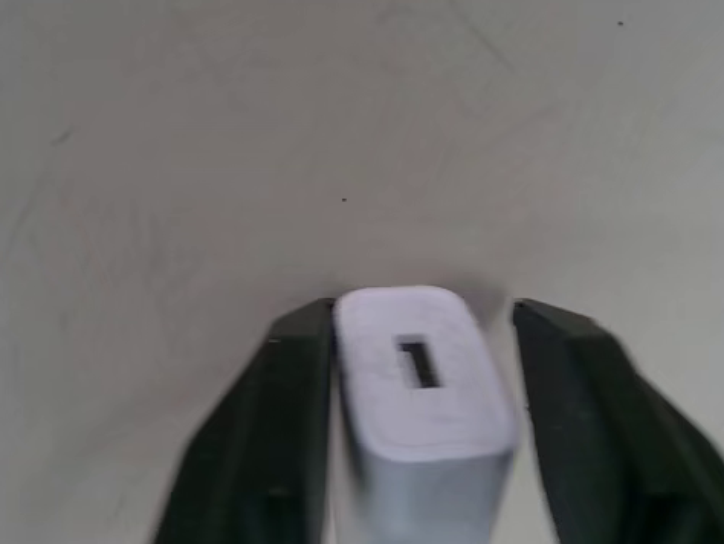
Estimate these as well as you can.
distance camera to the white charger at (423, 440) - 8.4 centimeters
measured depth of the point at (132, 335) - 10.0 centimeters
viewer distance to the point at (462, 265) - 10.1 centimeters
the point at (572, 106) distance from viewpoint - 9.0 centimeters
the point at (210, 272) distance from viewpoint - 9.5 centimeters
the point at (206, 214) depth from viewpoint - 9.0 centimeters
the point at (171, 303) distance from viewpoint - 9.8 centimeters
